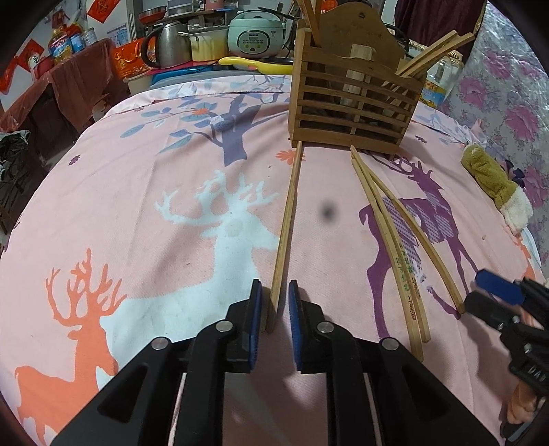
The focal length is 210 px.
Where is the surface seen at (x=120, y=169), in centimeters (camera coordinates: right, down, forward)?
(-17.5, -7.2, 18.3)

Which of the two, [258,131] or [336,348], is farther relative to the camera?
[258,131]

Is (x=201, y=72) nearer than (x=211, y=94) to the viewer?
No

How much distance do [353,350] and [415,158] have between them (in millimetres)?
284

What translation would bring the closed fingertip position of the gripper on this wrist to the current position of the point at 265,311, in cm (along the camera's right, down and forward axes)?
(-0.6, 1.2, -1.1)

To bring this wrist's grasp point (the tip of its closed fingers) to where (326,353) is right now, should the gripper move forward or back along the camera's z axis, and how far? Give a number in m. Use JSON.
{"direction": "back", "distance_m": 0.062}

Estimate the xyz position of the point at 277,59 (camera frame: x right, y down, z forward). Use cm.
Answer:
(0.5, -52.3, 47.2)

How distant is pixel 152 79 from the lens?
1.928ft

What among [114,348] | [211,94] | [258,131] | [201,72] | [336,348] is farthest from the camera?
[201,72]

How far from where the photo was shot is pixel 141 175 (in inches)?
6.98

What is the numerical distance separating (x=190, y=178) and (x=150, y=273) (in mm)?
94

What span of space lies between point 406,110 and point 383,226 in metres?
0.155

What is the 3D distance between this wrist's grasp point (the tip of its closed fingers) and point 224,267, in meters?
0.036

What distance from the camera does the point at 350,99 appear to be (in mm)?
183

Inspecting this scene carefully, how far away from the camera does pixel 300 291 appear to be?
0.129 meters

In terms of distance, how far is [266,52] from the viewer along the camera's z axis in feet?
1.871

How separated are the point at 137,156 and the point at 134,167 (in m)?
0.024

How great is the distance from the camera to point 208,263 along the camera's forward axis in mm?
134

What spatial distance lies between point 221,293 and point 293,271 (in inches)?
1.92

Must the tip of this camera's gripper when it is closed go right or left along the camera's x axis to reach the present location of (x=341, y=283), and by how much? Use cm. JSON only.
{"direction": "right", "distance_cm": 4.5}

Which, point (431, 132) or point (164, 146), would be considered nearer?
point (164, 146)

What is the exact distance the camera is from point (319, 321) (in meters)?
0.083

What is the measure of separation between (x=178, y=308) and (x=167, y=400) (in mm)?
72

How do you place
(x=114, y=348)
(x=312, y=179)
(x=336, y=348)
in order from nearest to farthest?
(x=336, y=348) → (x=114, y=348) → (x=312, y=179)

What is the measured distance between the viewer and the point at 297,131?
213mm

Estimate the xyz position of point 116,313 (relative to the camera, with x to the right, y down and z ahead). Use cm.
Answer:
(-10.6, 5.3, 10.3)

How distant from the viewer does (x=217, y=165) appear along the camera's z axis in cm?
19.0
